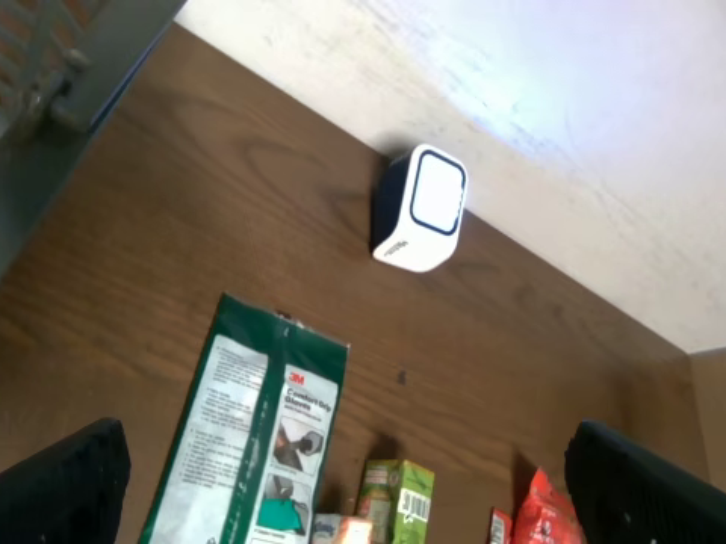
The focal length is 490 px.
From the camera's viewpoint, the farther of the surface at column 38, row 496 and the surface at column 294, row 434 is the surface at column 294, row 434.
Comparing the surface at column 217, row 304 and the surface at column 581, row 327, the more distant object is the surface at column 581, row 327.
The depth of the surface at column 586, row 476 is 90 millimeters.
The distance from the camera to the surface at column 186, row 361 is 398 millimeters.
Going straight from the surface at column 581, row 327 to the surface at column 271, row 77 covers 605 millimeters.
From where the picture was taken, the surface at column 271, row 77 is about 550 millimeters away.
